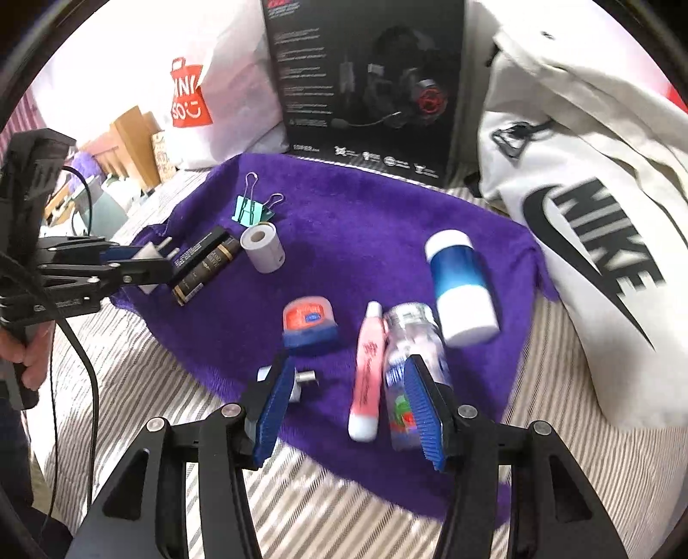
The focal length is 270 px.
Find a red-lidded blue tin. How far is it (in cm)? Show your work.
Location: (308, 323)
Edges: (283, 328), (333, 315)
Size in pixels = √((333 − 283)² + (328 − 315)²) = 52 px
True size ≈ 3.3 cm
Depth = focal length × true size / size in pixels = 270 × 3.3 / 52 = 17.1 cm
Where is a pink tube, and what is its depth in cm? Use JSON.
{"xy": [368, 370], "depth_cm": 15.0}
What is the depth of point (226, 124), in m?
0.251
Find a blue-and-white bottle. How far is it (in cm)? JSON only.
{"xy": [460, 287], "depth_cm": 15.0}
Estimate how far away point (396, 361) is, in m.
0.136
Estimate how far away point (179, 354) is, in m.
0.166
